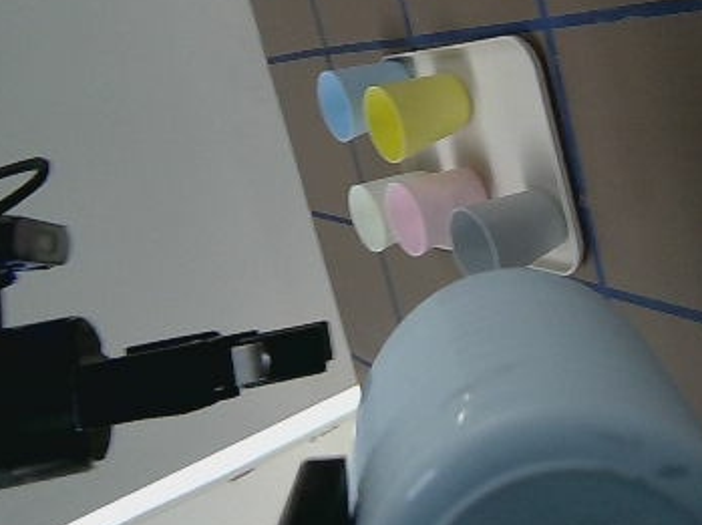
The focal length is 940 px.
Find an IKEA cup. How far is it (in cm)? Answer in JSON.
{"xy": [417, 111], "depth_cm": 87.2}
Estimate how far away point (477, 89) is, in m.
0.885
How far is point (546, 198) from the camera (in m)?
0.830
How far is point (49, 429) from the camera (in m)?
0.394
